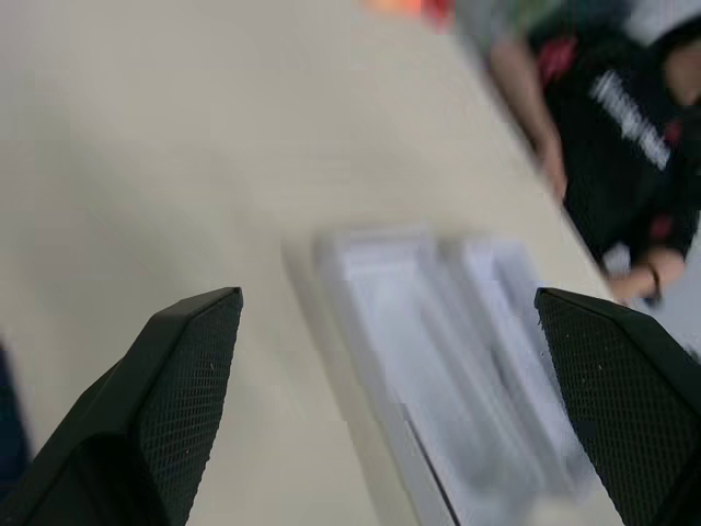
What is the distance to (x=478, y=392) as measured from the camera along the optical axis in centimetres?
26.5

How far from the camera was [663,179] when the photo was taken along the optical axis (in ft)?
2.890

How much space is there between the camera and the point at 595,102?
2.796 ft

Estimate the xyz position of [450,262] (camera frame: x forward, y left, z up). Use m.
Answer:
(0.301, -0.069, 0.002)

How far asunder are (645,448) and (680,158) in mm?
1055

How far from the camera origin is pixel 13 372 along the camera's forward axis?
13.3 centimetres

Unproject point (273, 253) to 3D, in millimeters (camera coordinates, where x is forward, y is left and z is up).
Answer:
(214, 39, 5)

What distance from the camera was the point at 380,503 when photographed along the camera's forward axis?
0.197 metres

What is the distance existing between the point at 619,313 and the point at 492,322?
0.757 feet

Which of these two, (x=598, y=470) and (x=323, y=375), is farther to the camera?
(x=323, y=375)

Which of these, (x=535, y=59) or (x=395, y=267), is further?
(x=535, y=59)

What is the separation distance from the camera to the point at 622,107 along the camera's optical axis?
84.8 centimetres

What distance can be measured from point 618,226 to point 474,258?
0.753 metres

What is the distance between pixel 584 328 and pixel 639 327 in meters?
0.011

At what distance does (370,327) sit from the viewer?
229 millimetres

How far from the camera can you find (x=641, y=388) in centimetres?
6.6

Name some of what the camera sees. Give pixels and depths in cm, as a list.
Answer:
- seated person [613, 122]: 85.2 cm

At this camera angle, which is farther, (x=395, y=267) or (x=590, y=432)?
(x=395, y=267)
